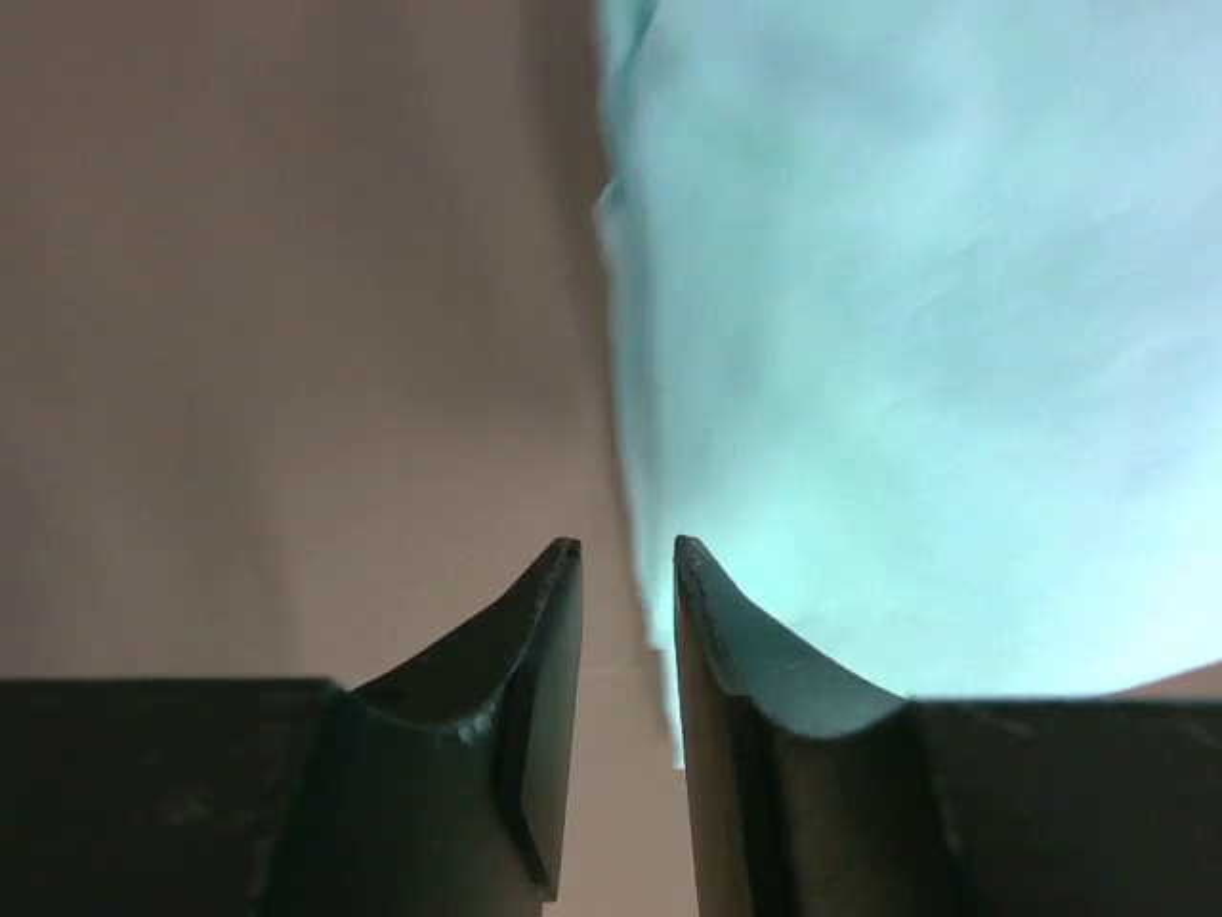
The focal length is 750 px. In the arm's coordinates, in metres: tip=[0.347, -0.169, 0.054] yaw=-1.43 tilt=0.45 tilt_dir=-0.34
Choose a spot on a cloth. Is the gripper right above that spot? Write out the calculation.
Cloth: pixel (913, 234)
Spot straight below the gripper: (592, 464)
Error right in the picture ≈ 0.075 m
Error up in the picture ≈ 0.053 m
Picture right, in the arm's axes = (cos(yaw), sin(yaw)) = (cos(-1.43), sin(-1.43)) = (0.140, -0.990)
Picture up, in the arm's axes = (-sin(yaw), cos(yaw)) = (0.990, 0.140)
Move = error right × picture right + error up × picture up = 0.075 × (0.140, -0.990) + 0.053 × (0.990, 0.140) = (0.063, -0.067) m
Target = tip + move = (0.347, -0.169) + (0.063, -0.067) = (0.410, -0.236) m
Length of the move = √(0.063² + (-0.067)²) = 0.092 m
Lined up (within 0.02 m)? 0.092 ≥ 0.02, so no
